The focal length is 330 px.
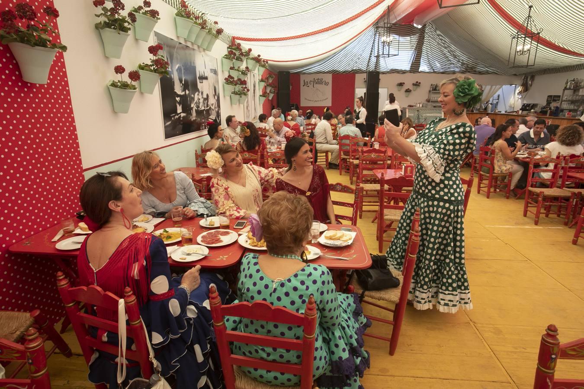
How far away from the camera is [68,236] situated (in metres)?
2.42

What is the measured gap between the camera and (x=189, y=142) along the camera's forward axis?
5715mm

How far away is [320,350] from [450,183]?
166 cm

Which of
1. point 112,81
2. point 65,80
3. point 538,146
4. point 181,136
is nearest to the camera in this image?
point 65,80

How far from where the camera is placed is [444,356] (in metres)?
2.40

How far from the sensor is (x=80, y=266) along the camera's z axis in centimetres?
159

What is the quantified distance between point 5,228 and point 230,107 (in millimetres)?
6273

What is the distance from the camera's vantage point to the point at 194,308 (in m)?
1.79

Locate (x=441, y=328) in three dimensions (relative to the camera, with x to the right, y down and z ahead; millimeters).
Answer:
(1237, 1108, 2705)

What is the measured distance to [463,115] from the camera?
239 cm

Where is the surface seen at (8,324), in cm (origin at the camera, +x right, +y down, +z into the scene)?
(-174, 80, 201)

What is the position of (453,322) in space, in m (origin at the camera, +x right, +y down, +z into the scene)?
(1.37, 1.09, 2.78)

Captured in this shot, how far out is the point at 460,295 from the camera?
2.65m

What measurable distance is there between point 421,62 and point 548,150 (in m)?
11.7

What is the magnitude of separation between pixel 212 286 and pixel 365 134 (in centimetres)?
1034

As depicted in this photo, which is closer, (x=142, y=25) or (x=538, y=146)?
(x=142, y=25)

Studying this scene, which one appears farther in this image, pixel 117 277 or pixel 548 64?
pixel 548 64

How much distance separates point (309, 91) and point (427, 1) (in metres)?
8.24

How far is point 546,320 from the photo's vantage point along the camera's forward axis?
9.21 ft

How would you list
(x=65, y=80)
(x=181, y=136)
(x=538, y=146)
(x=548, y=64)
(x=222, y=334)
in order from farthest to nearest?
(x=548, y=64), (x=538, y=146), (x=181, y=136), (x=65, y=80), (x=222, y=334)

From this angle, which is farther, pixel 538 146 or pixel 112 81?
pixel 538 146

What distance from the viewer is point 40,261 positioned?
2.62m

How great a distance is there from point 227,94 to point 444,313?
643 centimetres
